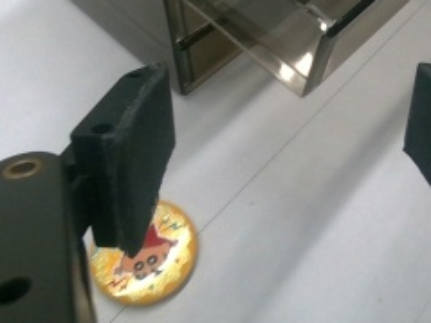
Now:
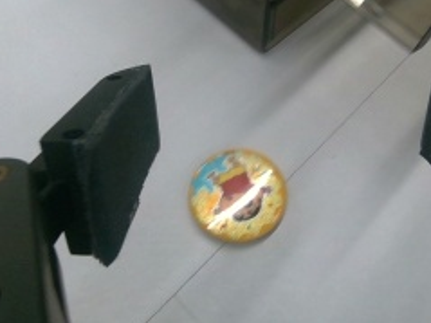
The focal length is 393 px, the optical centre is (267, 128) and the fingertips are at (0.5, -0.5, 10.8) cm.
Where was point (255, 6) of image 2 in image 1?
[164, 49]
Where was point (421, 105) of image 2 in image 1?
[348, 143]
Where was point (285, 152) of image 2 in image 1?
[200, 201]
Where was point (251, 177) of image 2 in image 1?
[159, 230]
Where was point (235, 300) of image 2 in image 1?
out of view
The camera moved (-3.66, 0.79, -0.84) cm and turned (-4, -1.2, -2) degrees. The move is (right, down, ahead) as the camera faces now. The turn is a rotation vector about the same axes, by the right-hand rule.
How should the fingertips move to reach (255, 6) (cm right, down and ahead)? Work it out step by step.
Same point in image 1: (164, 49)
Lens distortion: small
With the camera's turn undone = (164, 49) rotated by (4, 1.2, 2) degrees = (174, 17)
Disparity in x = 174 − 255 = -81 px
Pixels from centre = 174 − 267 = -93 px
Depth = (focal length × move right − pixels from centre × move ahead) / disparity = (393 × (-3.66) − (-93) × (-0.84)) / (-81) = (-1438.38 − 78.12) / (-81) = -1516.5 / (-81) = 18.7 cm
Right of the camera = (x − centre x) × depth / focal length = (255 − 267) × 18.7 / 393 = -0.6 cm
Down from the camera = (y − centre y) × depth / focal length = (6 − 128) × 18.7 / 393 = -5.8 cm
Offset = (right, down, depth) − fingertips = (-0.6, -5.8, 18.7) − (0.5, -0.5, 10.8) = (-1.1, -5.3, 7.9) cm
Would closing now pinch that exact spot? no
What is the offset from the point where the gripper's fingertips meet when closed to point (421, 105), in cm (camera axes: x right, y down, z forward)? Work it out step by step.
Same point in image 1: (348, 143)
Lens distortion: small
With the camera's turn undone = (348, 143) rotated by (4, 1.2, 2) degrees = (356, 119)
Disparity in x = 356 − 421 = -65 px
Pixels from centre = 356 − 267 = 89 px
Depth = (focal length × move right − pixels from centre × move ahead) / disparity = (393 × (-3.66) − 89 × (-0.84)) / (-65) = (-1438.38 − (-74.76)) / (-65) = -1363.62 / (-65) = 21.0 cm
Right of the camera = (x − centre x) × depth / focal length = (421 − 267) × 21.0 / 393 = 8.2 cm
Down from the camera = (y − centre y) × depth / focal length = (105 − 128) × 21.0 / 393 = -1.2 cm
Offset = (right, down, depth) − fingertips = (8.2, -1.2, 21.0) − (0.5, -0.5, 10.8) = (7.7, -0.7, 10.2) cm
Would closing now pinch that exact spot? no
